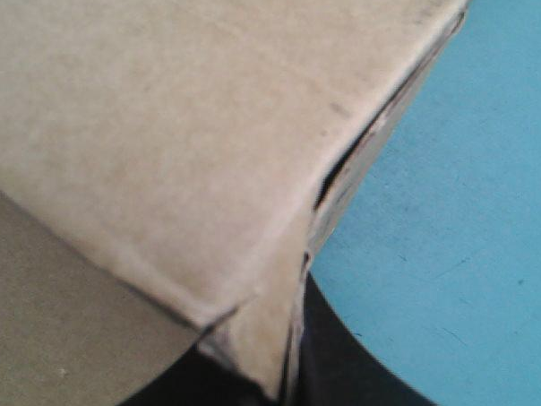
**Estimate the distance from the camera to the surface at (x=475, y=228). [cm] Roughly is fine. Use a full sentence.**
From the lens, the surface at (x=475, y=228) is about 29 cm away.

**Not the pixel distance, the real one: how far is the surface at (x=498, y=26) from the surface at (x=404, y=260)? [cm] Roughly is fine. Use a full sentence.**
The distance separating the surface at (x=498, y=26) and the surface at (x=404, y=260) is roughly 18 cm.

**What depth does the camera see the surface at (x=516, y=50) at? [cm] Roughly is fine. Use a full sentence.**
The distance from the camera to the surface at (x=516, y=50) comes out to 30 cm.

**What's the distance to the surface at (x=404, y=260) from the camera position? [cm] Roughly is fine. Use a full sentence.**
The camera is separated from the surface at (x=404, y=260) by 29 cm.

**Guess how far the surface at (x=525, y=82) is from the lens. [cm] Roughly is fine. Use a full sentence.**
The surface at (x=525, y=82) sits 30 cm from the camera.

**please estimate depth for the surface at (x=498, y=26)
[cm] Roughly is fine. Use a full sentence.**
The camera depth at the surface at (x=498, y=26) is 31 cm.

